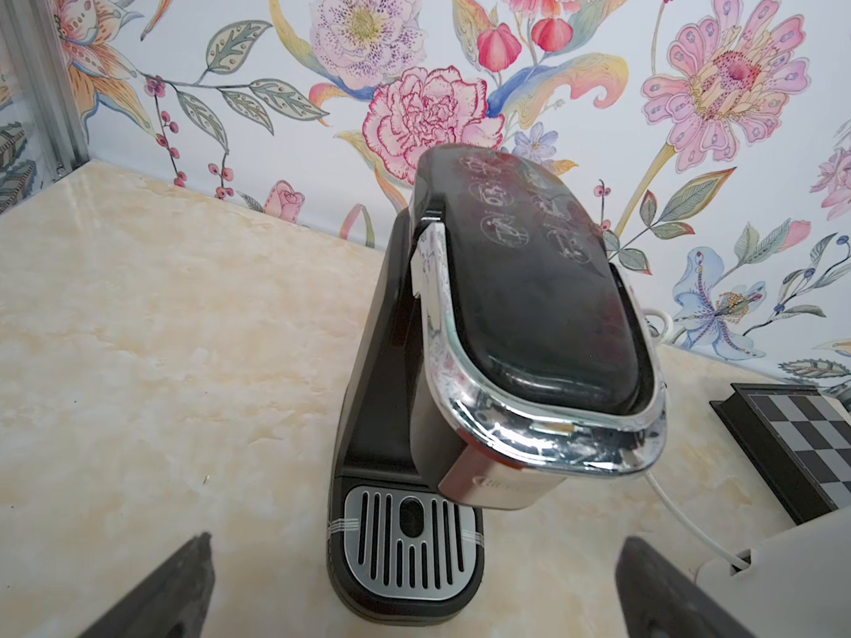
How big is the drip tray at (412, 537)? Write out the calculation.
Actual size ~ 10.0 cm
Edges: (343, 536), (479, 553)
Size in the image = sqrt((479 - 343)**2 + (553 - 536)**2) = 137 px
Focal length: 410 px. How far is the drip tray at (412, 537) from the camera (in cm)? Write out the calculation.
Depth = focal length * actual size / size in the image = 410 * 10.0 / 137 = 29.9 cm
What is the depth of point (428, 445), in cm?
17.8
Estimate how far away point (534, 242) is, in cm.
17.8
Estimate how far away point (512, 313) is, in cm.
15.0
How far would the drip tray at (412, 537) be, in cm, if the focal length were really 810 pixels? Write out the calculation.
Depth = focal length * actual size / size in the image = 810 * 10.0 / 137 = 59.1 cm
